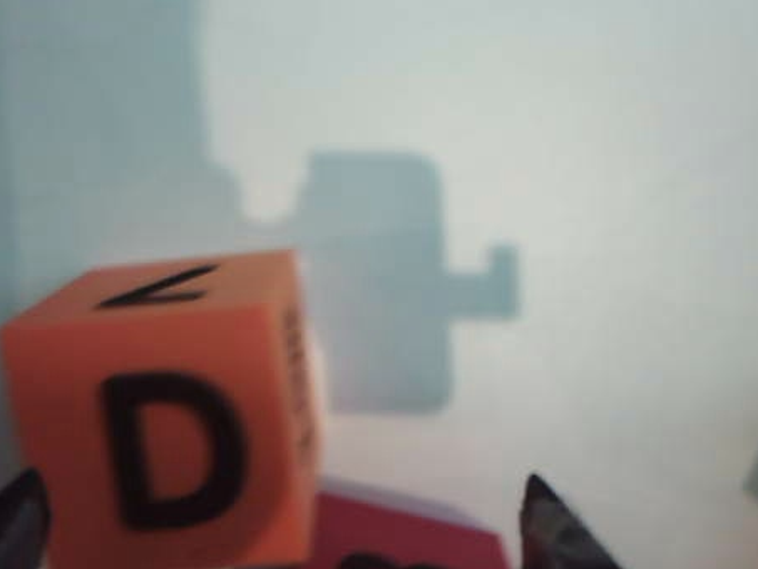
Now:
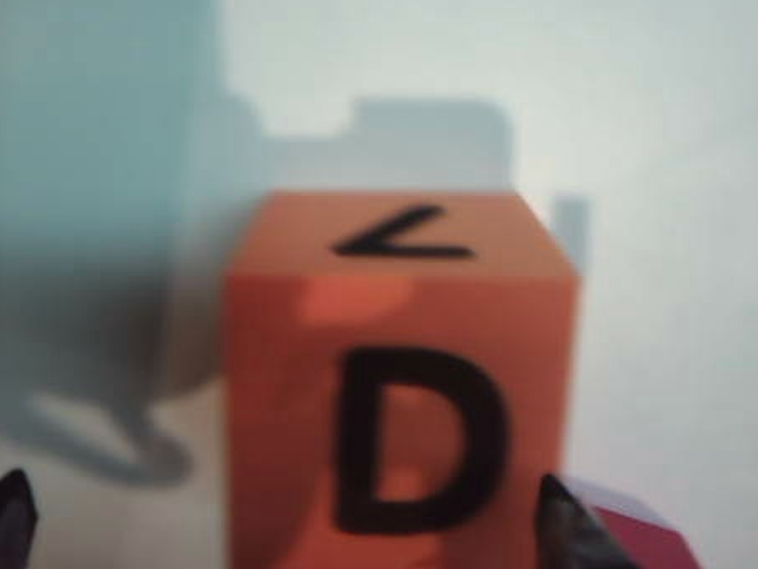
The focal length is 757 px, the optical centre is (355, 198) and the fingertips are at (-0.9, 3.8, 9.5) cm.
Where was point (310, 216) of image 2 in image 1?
[104, 284]
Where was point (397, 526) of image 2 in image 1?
[174, 520]
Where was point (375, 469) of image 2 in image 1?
[145, 475]
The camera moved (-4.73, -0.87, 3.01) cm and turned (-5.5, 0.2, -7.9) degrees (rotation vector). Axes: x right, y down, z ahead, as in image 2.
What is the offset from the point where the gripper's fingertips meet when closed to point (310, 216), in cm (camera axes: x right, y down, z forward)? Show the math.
In image 1: (104, 284)
Lens distortion: small
Without the rotation = (104, 284) rotated by (5.5, -0.2, 7.9) degrees = (98, 176)
Parallax in x = 98 - 310 = -212 px
Pixels from centre = 98 - 355 = -257 px
Depth = (focal length × move right - pixels from centre × move ahead) / parallax = (757 × (-4.73) - (-257) × 3.01) / (-212) = (-3580.61 - (-773.57)) / (-212) = -2807.04 / (-212) = 13.2 cm
Right of the camera = (x - centre x) × depth / focal length = (310 - 355) × 13.2 / 757 = -0.8 cm
Down from the camera = (y - centre y) × depth / focal length = (216 - 198) × 13.2 / 757 = 0.3 cm
Offset = (right, down, depth) - fingertips = (-0.8, 0.3, 13.2) - (-0.9, 3.8, 9.5) = (0.1, -3.5, 3.7) cm
Between the fingers? no
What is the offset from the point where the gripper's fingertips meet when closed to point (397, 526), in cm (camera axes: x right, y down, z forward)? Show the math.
In image 1: (174, 520)
Lens distortion: small
Without the rotation = (174, 520) rotated by (5.5, -0.2, 7.9) degrees = (141, 411)
Parallax in x = 141 - 397 = -256 px
Pixels from centre = 141 - 355 = -214 px
Depth = (focal length × move right - pixels from centre × move ahead) / parallax = (757 × (-4.73) - (-214) × 3.01) / (-256) = (-3580.61 - (-644.14)) / (-256) = -2936.47 / (-256) = 11.5 cm
Right of the camera = (x - centre x) × depth / focal length = (397 - 355) × 11.5 / 757 = 0.6 cm
Down from the camera = (y - centre y) × depth / focal length = (526 - 198) × 11.5 / 757 = 5.0 cm
Offset = (right, down, depth) - fingertips = (0.6, 5.0, 11.5) - (-0.9, 3.8, 9.5) = (1.5, 1.2, 2.0) cm
Between the fingers? no
